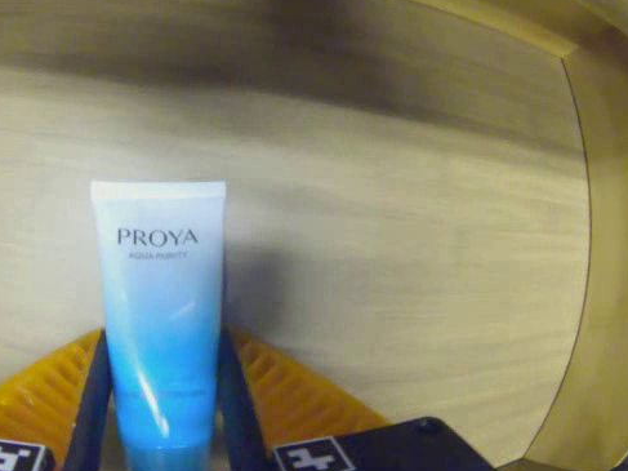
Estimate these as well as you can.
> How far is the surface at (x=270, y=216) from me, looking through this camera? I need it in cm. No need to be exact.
Maybe 15 centimetres.
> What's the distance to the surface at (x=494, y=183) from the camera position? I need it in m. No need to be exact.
Roughly 0.19 metres.
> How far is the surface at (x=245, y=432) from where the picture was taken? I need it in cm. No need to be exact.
The depth is 9 centimetres.
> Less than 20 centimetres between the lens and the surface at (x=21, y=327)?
Yes.
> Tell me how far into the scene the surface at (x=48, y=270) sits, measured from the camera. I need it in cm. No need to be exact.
About 13 centimetres from the camera.
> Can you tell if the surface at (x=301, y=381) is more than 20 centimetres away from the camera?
No.
